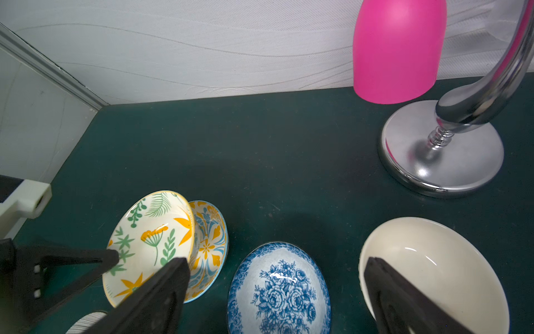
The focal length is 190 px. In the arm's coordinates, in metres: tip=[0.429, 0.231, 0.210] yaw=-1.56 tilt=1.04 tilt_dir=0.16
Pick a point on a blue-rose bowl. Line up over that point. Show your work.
Blue-rose bowl: at (277, 288)
Spot straight below the gripper: (301, 281)
Error right in the picture ≈ -0.032 m
Error up in the picture ≈ -0.007 m
Picture right, in the arm's axes = (cos(yaw), sin(yaw)) = (cos(-1.56), sin(-1.56)) = (0.011, -1.000)
Picture up, in the arm's axes = (-sin(yaw), cos(yaw)) = (1.000, 0.011)
Move = error right × picture right + error up × picture up = -0.032 × (0.011, -1.000) + (-0.007) × (1.000, 0.011) = (-0.007, 0.032) m
Goal = tip + move = (0.429, 0.231) + (-0.007, 0.032) = (0.422, 0.263) m
Distance to move = √((-0.007)² + 0.032²) = 0.033 m
Lined up to begin with (within 0.02 m)? 0.033 ≥ 0.02, so no
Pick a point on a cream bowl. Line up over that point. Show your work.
Cream bowl: at (433, 260)
Spot straight below the gripper: (301, 281)
Error right in the picture ≈ 0.144 m
Error up in the picture ≈ 0.018 m
Picture right, in the arm's axes = (cos(yaw), sin(yaw)) = (cos(-1.56), sin(-1.56)) = (0.011, -1.000)
Picture up, in the arm's axes = (-sin(yaw), cos(yaw)) = (1.000, 0.011)
Move = error right × picture right + error up × picture up = 0.144 × (0.011, -1.000) + 0.018 × (1.000, 0.011) = (0.020, -0.144) m
Goal = tip + move = (0.429, 0.231) + (0.020, -0.144) = (0.449, 0.087) m
Distance to move = √(0.020² + (-0.144)²) = 0.145 m
Lined up to begin with (within 0.02 m)? 0.145 ≥ 0.02, so no
